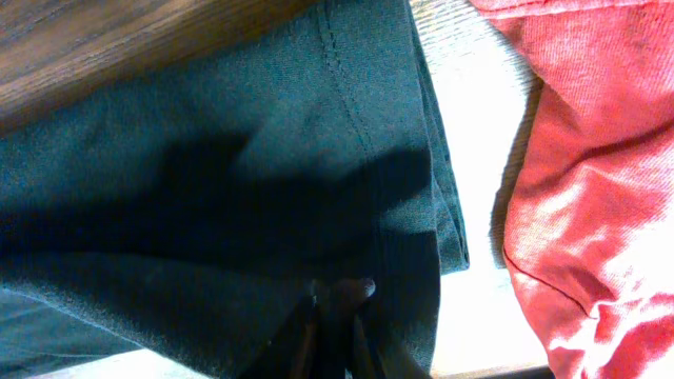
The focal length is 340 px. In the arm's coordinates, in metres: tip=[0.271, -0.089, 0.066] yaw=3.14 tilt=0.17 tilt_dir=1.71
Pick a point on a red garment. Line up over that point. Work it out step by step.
Red garment: pixel (588, 248)
Where the gripper would land: (331, 178)
Offset right in the image ~ 0.110 m
Offset up in the image ~ -0.020 m
Image right, in the arm's axes = (cos(yaw), sin(yaw)) = (cos(3.14), sin(3.14)) = (-1.000, 0.002)
Image up, in the arm's axes = (-sin(yaw), cos(yaw)) = (-0.002, -1.000)
Move = offset right * image right + offset up * image up = 0.110 * (-1.000, 0.002) + (-0.020) * (-0.002, -1.000) = (-0.110, 0.020) m
Goal = tip + move = (0.271, -0.089) + (-0.110, 0.020) = (0.161, -0.069) m
Length of the move = sqrt((-0.110)**2 + 0.020**2) = 0.112 m
Lined up to begin with (within 0.02 m)? 0.112 >= 0.02, so no
